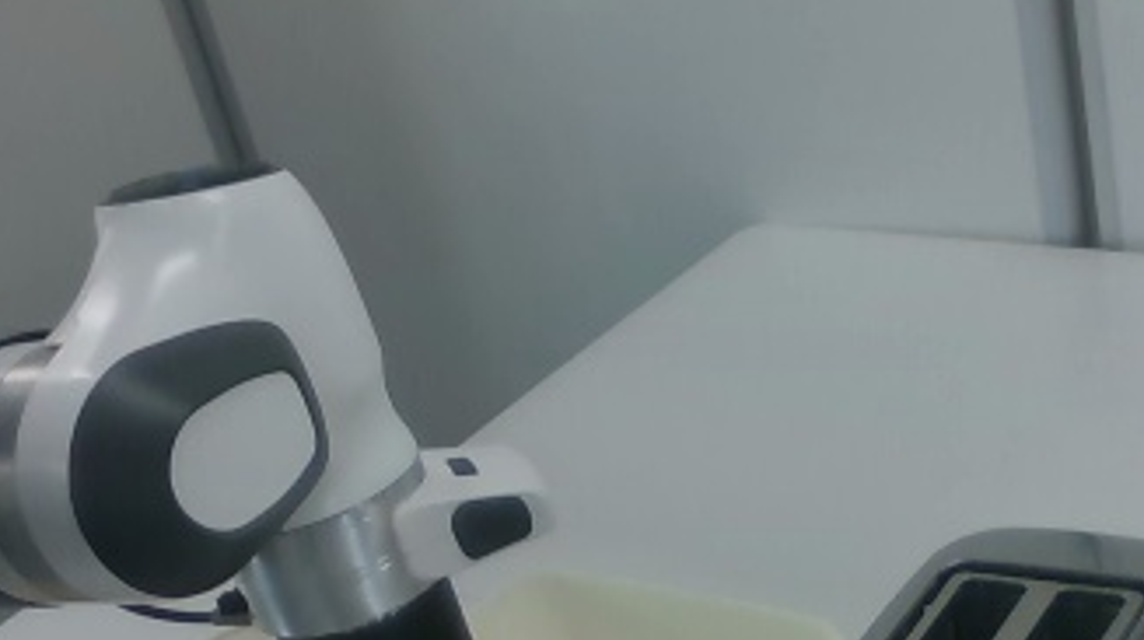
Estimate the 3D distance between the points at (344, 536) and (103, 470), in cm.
12.5
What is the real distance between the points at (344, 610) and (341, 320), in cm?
11.3
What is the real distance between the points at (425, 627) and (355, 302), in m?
0.13
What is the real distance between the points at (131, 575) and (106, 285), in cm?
10.8
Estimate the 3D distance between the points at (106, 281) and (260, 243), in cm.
5.7
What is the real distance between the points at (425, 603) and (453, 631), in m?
0.02
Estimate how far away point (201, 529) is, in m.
0.73
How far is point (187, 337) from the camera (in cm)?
74.3
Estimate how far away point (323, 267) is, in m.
0.80
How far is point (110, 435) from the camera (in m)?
0.71
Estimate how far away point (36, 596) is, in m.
0.76
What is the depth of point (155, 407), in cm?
71.8
